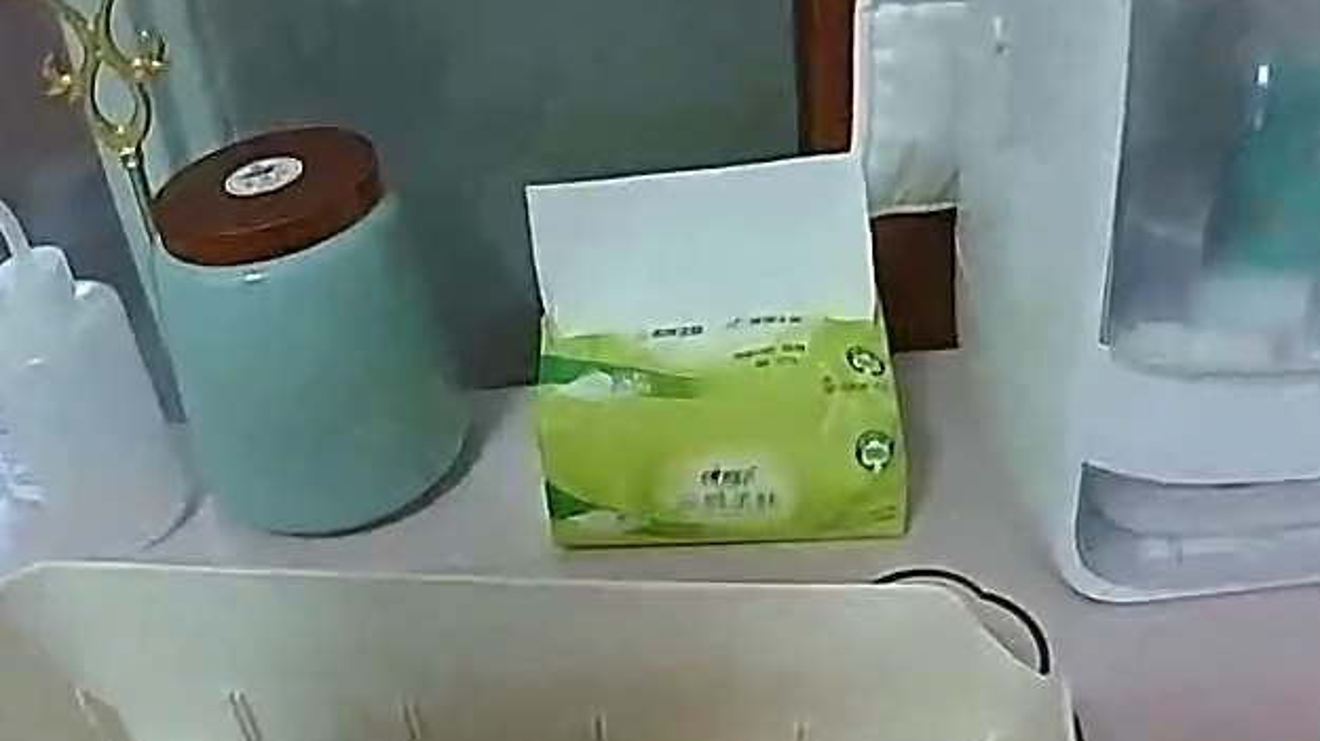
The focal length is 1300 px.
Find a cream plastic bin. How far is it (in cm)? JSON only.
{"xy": [134, 699], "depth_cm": 41.1}
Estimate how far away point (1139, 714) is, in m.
0.40
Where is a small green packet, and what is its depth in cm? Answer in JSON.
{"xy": [719, 393], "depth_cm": 44.9}
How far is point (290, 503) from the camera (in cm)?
49.8
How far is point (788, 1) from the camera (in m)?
0.50
